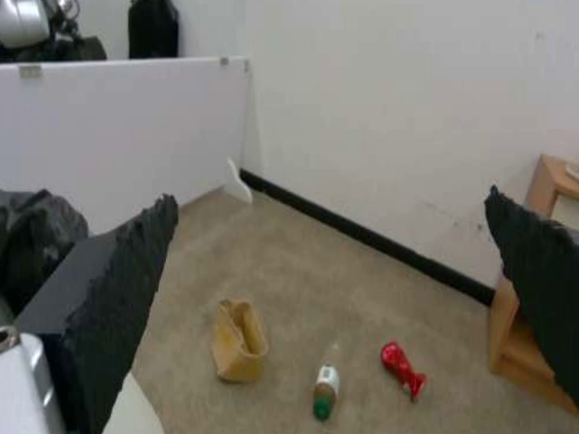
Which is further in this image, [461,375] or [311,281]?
[311,281]

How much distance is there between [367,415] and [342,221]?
0.718 metres

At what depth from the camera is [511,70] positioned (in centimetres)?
114.7

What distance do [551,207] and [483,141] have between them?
362 mm

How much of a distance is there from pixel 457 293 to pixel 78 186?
47.67 inches

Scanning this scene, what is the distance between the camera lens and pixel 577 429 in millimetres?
932

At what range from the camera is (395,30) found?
1291 millimetres

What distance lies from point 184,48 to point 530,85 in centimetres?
137.4

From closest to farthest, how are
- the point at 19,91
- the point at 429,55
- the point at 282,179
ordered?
the point at 19,91 → the point at 429,55 → the point at 282,179

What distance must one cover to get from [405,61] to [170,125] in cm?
80.9

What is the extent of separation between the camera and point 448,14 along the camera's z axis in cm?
120.3

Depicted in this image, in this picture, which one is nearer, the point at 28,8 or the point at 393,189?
the point at 28,8

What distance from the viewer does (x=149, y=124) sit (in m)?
1.176

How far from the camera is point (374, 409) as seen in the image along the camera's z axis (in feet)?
2.892

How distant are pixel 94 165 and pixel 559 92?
1.338 meters

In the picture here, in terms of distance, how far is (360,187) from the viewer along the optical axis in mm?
1452

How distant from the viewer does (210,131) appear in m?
1.442

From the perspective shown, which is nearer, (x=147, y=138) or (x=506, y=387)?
(x=506, y=387)

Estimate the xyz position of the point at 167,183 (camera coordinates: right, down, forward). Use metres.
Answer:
(-0.411, -0.087, 1.303)

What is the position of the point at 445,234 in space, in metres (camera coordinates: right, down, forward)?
(0.556, 0.047, 1.336)

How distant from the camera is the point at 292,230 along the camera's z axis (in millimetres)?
1458

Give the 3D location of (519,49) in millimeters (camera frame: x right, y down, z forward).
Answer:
(701, -383, 1127)

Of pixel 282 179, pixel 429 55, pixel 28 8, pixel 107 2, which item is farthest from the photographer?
pixel 107 2
